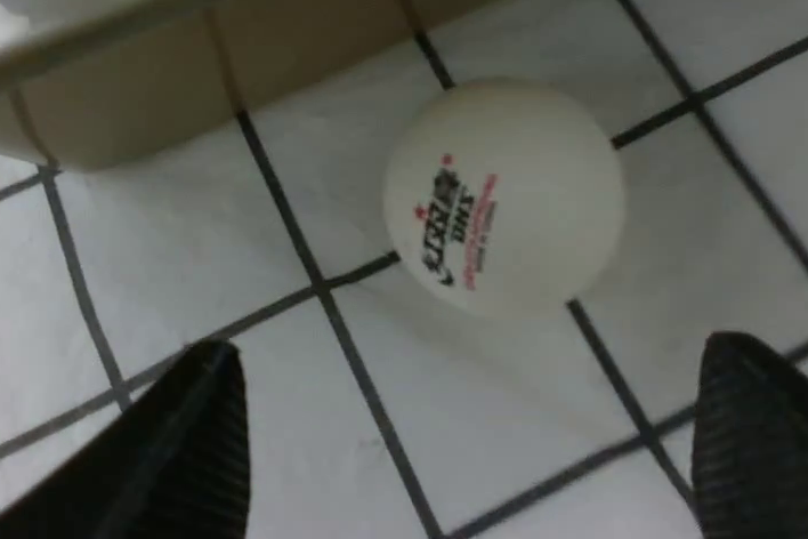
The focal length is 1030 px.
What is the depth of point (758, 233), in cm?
19.1
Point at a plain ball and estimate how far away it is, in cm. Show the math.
Position in the image: (506, 183)
Edge pixels: (384, 198), (624, 198)
Apparent size = 624 - 384 = 240 px
Real size ≈ 3.9 cm
Depth = focal length · real size / apparent size = 1030 · 3.9 / 240 = 16.7 cm
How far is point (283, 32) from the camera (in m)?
0.176
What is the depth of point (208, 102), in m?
0.193
